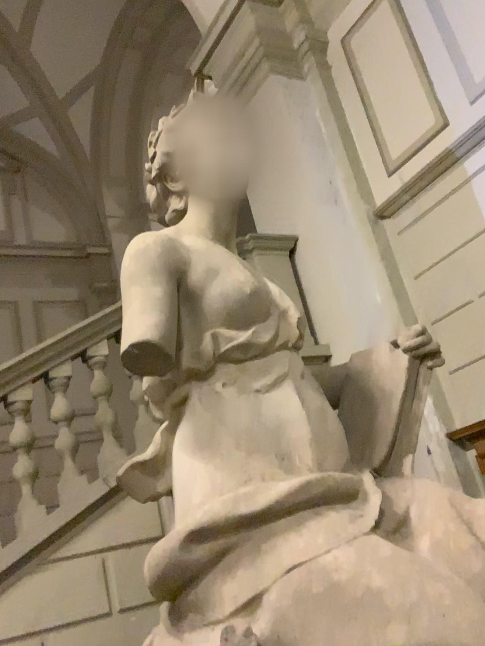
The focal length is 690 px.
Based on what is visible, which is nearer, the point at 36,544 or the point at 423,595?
the point at 423,595

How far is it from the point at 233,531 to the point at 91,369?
2.26 m

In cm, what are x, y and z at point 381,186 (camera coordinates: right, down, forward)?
(99, -97, 487)

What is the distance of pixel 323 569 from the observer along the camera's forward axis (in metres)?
1.76

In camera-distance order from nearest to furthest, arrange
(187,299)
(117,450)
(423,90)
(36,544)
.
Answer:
(187,299) → (36,544) → (117,450) → (423,90)

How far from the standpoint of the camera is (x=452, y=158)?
4.31 metres

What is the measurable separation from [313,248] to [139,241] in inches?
106

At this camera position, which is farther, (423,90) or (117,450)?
(423,90)

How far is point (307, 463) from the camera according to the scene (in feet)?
7.00

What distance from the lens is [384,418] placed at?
8.07 feet

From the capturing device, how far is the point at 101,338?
416 centimetres

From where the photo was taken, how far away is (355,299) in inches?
183

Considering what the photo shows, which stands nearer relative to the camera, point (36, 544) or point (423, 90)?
point (36, 544)

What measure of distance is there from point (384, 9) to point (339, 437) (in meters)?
3.63

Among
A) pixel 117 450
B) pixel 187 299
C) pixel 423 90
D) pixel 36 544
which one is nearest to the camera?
pixel 187 299

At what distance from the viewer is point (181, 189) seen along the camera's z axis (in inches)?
104

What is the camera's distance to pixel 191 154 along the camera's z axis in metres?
2.57

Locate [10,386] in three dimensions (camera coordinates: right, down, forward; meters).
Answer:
(-1.23, 0.34, 3.67)

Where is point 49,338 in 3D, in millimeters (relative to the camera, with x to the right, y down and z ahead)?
(-1086, 84, 3880)

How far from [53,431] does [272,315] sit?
1.92m

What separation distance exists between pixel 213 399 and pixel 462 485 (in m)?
2.57

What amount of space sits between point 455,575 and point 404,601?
0.69 ft

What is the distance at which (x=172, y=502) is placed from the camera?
81.7 inches
